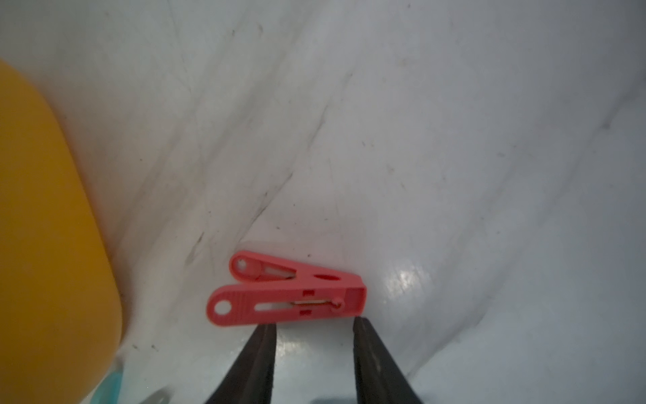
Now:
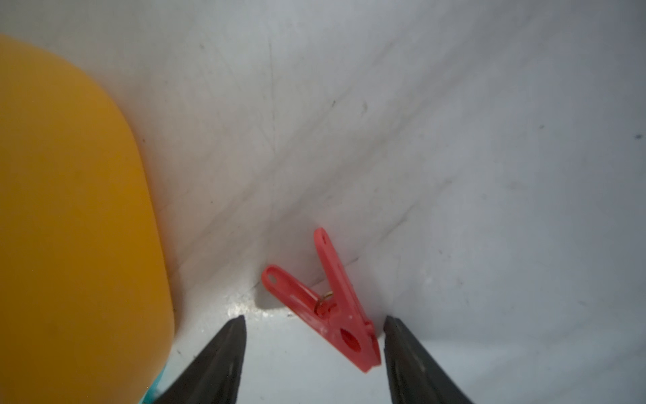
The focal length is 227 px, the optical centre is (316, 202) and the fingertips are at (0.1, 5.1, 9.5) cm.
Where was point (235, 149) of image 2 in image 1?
[154, 100]
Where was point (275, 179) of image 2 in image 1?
[196, 118]
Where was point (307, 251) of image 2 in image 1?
[243, 184]
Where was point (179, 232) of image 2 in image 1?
[113, 202]
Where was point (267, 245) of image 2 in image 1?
[203, 189]
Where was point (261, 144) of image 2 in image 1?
[177, 88]
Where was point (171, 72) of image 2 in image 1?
[83, 44]
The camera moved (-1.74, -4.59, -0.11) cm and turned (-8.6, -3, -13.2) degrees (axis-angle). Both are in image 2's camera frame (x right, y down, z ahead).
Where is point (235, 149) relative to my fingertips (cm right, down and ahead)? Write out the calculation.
Same point in image 1: (154, 100)
Lens distortion: small
With the camera's turn undone = (154, 100) rotated by (8.6, 3, 13.2) degrees = (190, 24)
Parallax in y = 24 − 149 = -125 px
Pixels from centre = 24 − 202 = -178 px
Depth = (focal length × move down − pixels from centre × move ahead) ÷ parallax = (227 × (-4.59) − (-178) × (-0.11)) ÷ (-125) = (-1041.93 − 19.58) ÷ (-125) = -1061.51 ÷ (-125) = 8.5 cm
Right of the camera ≈ -3.0 cm
Down from the camera ≈ -1.8 cm
Offset = (right, down, depth) − fingertips = (-3.0, -1.8, 8.5) − (0.1, 5.1, 9.5) = (-3.1, -6.9, -1.0) cm
Between the fingers? no
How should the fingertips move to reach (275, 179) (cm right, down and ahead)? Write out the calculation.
Same point in image 1: (196, 118)
Lens distortion: small
With the camera's turn undone = (196, 118) rotated by (8.6, 3, 13.2) degrees = (229, 54)
Parallax in y = 54 − 179 = -125 px
Pixels from centre = 54 − 202 = -148 px
Depth = (focal length × move down − pixels from centre × move ahead) ÷ parallax = (227 × (-4.59) − (-148) × (-0.11)) ÷ (-125) = (-1041.93 − 16.28) ÷ (-125) = -1058.21 ÷ (-125) = 8.5 cm
Right of the camera = (x − centre x) × depth ÷ focal length = (275 − 316) × 8.5 ÷ 227 = -1.5 cm
Down from the camera = (y − centre y) × depth ÷ focal length = (179 − 202) × 8.5 ÷ 227 = -0.9 cm
Offset = (right, down, depth) − fingertips = (-1.5, -0.9, 8.5) − (0.1, 5.1, 9.5) = (-1.6, -6.0, -1.0) cm
Between the fingers? no
